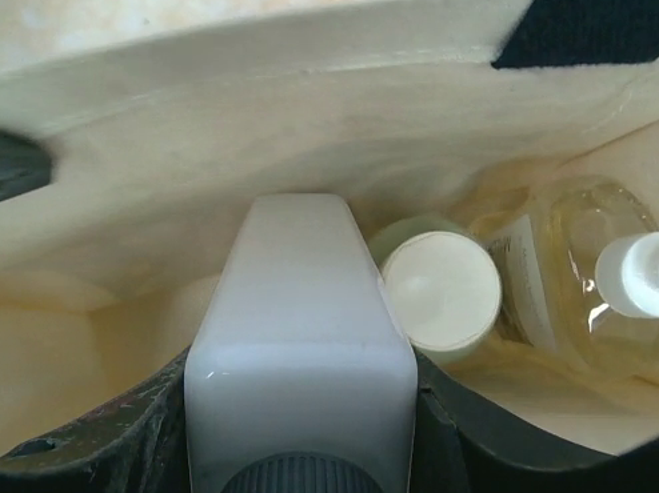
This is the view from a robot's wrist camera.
Between the white rectangular bottle at (300, 335) and the spot at pixel (98, 7), the object deeper in the scene is the spot at pixel (98, 7).
The 3D distance between the spot at pixel (542, 432) and the white rectangular bottle at (300, 335) comes to 4.5 centimeters.
The direct distance between the spot at pixel (112, 459) and the spot at pixel (610, 159) works out to 23.7 centimeters.
From where the picture was taken, the spot at pixel (610, 159) is about 23.4 centimeters away.
From the camera's viewpoint, the farther of the spot at pixel (368, 456) and the spot at pixel (112, 459) is the spot at pixel (368, 456).
Of the two, the spot at pixel (180, 485) and the spot at pixel (432, 35), the farther is the spot at pixel (432, 35).
